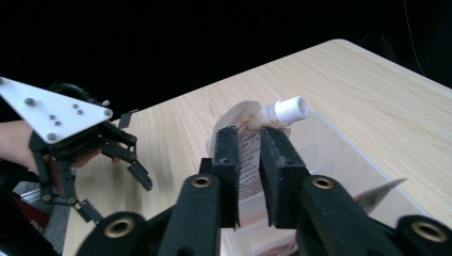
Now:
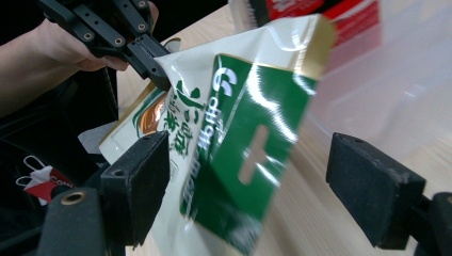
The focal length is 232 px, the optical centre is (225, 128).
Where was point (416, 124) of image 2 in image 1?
out of view
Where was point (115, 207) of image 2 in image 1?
on the gripper
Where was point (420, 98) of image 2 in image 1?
out of view
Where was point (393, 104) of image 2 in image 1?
out of view
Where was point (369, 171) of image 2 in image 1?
on the gripper
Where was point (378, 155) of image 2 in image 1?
on the gripper
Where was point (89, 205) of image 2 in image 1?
on the gripper
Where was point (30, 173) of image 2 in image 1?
out of view
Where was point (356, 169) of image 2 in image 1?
on the gripper
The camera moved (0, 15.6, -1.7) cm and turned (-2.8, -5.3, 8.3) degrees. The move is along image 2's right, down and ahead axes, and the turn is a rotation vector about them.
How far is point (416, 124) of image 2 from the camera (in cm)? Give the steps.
In image 1: out of view, so can't triangulate
Depth ≈ 18.2 cm
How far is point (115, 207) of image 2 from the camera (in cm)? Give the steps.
In image 1: it moves with the camera, so can't triangulate
Depth ≈ 6.5 cm
